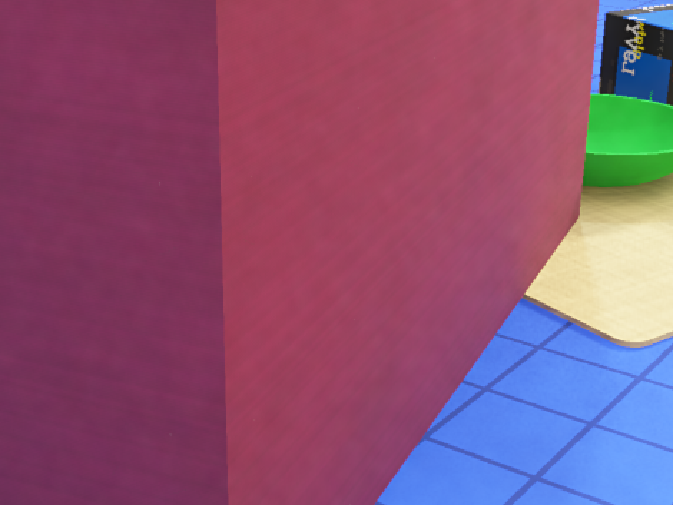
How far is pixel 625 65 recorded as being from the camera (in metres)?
0.783

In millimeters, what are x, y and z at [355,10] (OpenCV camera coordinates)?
(5, -61, 307)

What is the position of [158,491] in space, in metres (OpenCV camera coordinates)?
(-0.042, 0.057, 0.292)

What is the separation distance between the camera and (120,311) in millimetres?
278

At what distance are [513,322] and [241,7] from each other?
0.295 m

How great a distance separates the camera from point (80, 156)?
0.877ft

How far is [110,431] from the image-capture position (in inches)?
11.48

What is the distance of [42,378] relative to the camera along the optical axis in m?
0.295

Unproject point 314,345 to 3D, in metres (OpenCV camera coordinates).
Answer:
(-0.006, 0.024, 0.318)

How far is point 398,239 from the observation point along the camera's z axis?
1.206 feet

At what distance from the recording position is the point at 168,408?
0.282m

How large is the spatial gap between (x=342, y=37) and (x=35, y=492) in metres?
0.137

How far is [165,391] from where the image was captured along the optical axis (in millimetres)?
281

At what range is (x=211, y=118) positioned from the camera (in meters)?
0.251
